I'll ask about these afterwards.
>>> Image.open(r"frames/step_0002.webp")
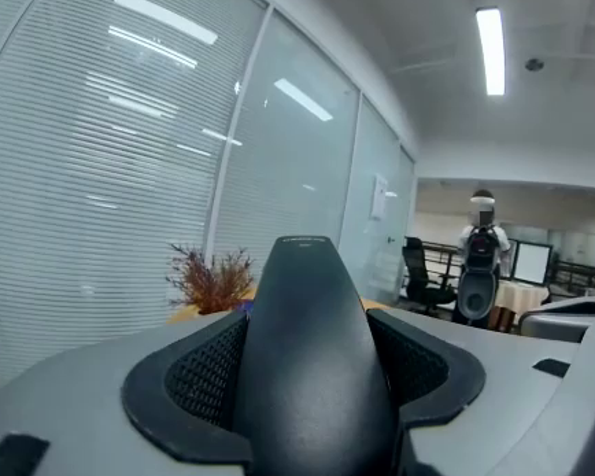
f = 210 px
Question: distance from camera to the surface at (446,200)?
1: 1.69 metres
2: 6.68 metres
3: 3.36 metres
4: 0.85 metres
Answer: 3: 3.36 metres

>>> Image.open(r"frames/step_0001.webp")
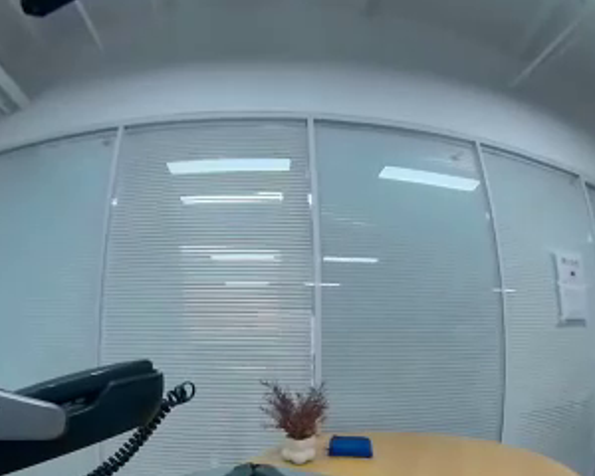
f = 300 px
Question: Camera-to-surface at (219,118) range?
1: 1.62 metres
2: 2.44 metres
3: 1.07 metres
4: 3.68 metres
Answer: 1: 1.62 metres

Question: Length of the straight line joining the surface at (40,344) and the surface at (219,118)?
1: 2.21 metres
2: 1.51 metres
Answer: 2: 1.51 metres

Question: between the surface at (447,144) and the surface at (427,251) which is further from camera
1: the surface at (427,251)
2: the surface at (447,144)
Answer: 2: the surface at (447,144)

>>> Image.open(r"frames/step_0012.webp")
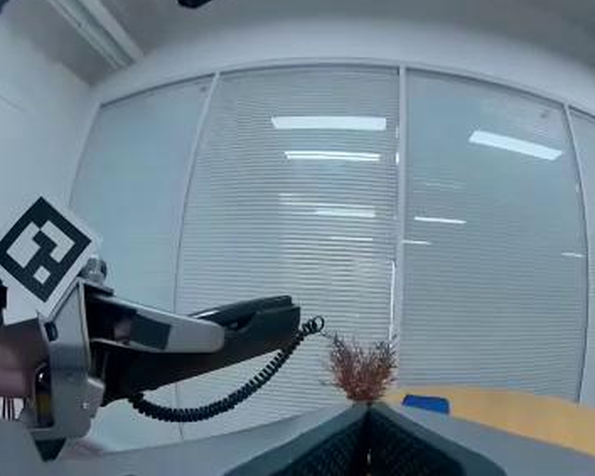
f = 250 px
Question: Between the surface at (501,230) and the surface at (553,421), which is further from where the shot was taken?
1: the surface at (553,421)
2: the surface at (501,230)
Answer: 2: the surface at (501,230)

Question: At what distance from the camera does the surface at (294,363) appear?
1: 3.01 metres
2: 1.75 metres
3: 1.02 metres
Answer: 3: 1.02 metres

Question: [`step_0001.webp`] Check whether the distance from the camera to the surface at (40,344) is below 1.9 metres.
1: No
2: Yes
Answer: 2: Yes

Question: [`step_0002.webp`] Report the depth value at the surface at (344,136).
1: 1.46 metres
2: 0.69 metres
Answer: 1: 1.46 metres

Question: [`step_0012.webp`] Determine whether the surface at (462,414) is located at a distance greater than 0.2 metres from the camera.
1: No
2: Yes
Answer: 2: Yes

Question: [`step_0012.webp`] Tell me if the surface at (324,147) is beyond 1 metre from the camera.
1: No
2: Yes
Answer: 2: Yes

